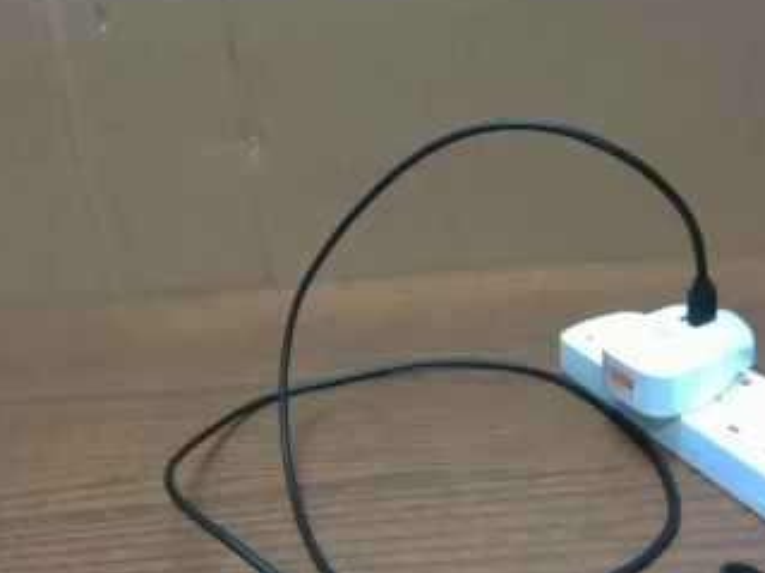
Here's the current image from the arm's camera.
Operator: Of two statements, 'the plug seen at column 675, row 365 is left of the centre' and 'the plug is right of the centre', which is true, the first or the second?
A) the first
B) the second
Robot: B
Operator: Of left or right, which half of the picture contains the plug?
A) left
B) right
Robot: B
